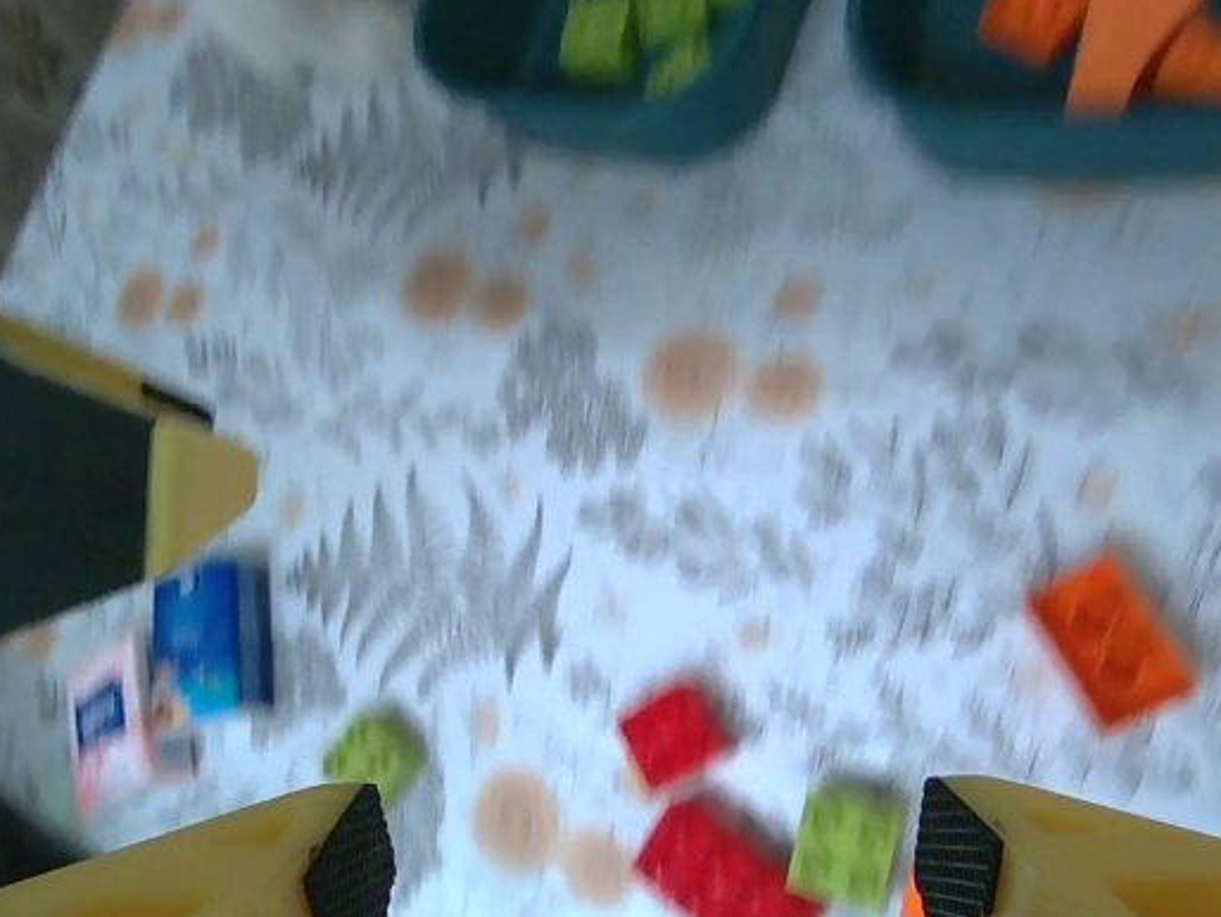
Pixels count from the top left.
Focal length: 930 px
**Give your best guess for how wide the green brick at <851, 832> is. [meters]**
0.032 meters

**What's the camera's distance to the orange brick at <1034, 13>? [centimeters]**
34.7 centimeters

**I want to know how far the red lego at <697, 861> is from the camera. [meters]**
0.320 meters

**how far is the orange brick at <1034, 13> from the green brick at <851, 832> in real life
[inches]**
12.0 inches

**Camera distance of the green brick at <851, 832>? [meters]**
0.303 meters

